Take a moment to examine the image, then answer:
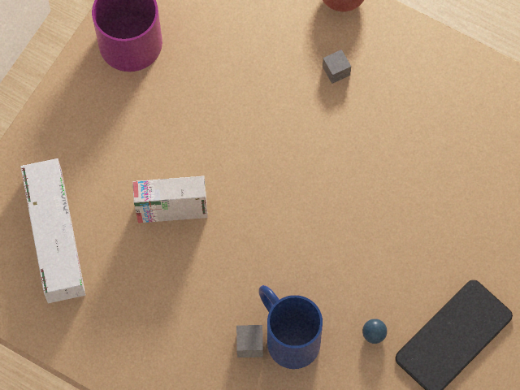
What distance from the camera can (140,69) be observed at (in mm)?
2196

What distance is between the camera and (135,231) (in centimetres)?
211.5

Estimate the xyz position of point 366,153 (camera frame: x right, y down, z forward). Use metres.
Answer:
(0.139, -0.053, 2.152)

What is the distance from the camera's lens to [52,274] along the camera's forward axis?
2050mm

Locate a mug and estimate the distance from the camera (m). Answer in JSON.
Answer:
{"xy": [292, 328], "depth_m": 2.062}

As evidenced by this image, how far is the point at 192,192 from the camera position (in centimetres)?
205.4

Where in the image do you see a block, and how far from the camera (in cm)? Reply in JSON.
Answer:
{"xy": [336, 66], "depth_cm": 216.8}

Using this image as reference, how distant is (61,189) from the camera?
2.091 meters

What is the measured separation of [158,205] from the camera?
6.783 ft

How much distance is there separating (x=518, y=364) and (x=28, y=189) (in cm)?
65.2

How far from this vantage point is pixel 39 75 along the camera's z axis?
2.948 meters

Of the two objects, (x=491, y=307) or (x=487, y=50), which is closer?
(x=491, y=307)

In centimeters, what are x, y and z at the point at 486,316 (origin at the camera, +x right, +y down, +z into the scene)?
(28.3, 15.2, 206.2)

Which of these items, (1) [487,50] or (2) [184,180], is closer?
(2) [184,180]

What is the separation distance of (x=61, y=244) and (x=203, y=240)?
0.597ft

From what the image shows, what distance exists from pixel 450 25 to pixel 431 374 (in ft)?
3.576

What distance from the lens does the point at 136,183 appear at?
2.060m

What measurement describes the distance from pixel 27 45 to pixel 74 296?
0.993m
